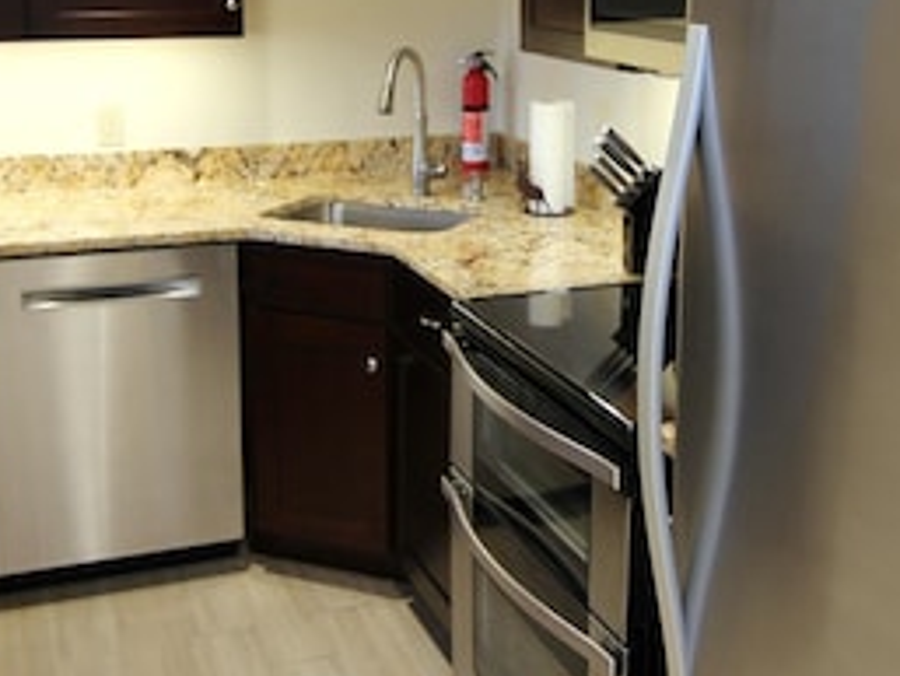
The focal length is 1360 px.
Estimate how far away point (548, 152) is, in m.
3.592
